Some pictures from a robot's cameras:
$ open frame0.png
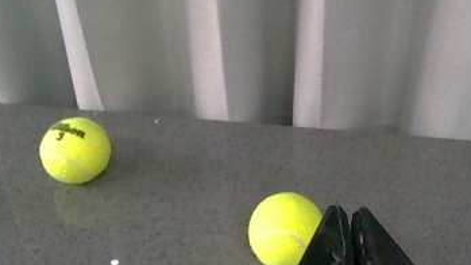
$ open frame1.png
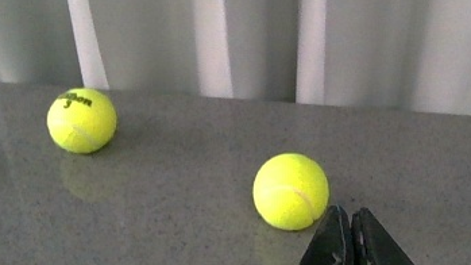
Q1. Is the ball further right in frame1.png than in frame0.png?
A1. Yes.

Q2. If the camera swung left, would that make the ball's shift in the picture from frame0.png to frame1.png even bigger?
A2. Yes.

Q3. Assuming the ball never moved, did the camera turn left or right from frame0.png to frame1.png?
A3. Left.

